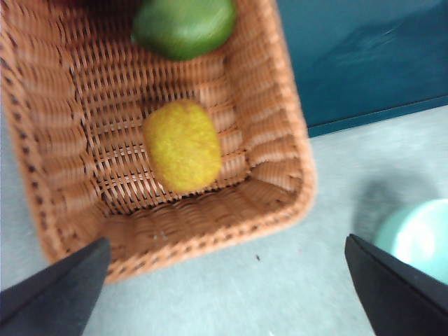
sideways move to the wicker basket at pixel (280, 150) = 0.040m right
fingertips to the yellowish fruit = 0.118m
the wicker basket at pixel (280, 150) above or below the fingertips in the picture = above
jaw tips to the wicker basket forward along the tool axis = 0.137m
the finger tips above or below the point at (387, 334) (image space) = above
